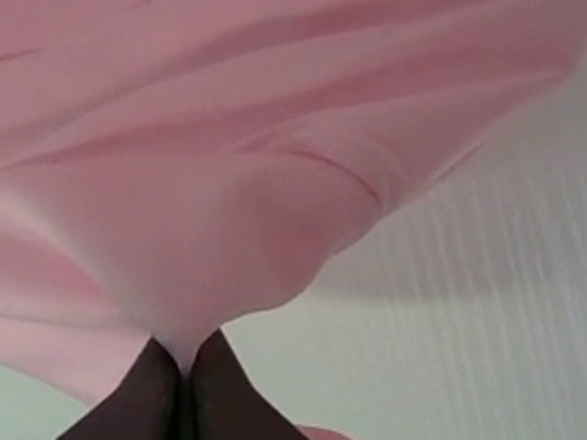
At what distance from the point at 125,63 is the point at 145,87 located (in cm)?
1.2

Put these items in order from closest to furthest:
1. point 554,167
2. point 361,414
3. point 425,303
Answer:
1. point 554,167
2. point 425,303
3. point 361,414

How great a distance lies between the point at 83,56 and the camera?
268 millimetres

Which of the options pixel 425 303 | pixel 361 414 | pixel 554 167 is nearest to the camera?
pixel 554 167

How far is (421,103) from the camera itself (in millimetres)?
216

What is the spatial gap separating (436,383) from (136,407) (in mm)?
171

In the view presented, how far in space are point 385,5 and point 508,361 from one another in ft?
0.332

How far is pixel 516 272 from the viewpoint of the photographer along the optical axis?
0.759 feet

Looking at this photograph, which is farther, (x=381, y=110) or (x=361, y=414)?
(x=361, y=414)

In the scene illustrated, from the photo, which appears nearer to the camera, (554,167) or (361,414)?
(554,167)

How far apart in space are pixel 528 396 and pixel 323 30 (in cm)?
11.4

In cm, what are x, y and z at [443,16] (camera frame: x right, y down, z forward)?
(3.5, -4.8, 21.0)

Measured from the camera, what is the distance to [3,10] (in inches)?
11.22

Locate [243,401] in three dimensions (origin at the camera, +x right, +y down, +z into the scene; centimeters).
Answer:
(-0.6, 2.2, 10.5)

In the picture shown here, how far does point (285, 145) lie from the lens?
0.224 meters

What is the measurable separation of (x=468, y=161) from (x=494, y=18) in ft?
0.122

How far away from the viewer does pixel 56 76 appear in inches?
10.90

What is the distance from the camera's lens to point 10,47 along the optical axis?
28.9cm

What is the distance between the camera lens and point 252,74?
23.5 centimetres

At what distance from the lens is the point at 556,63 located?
203mm

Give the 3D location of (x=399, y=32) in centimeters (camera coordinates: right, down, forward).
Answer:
(2.5, -4.6, 21.6)

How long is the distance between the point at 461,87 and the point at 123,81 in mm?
104
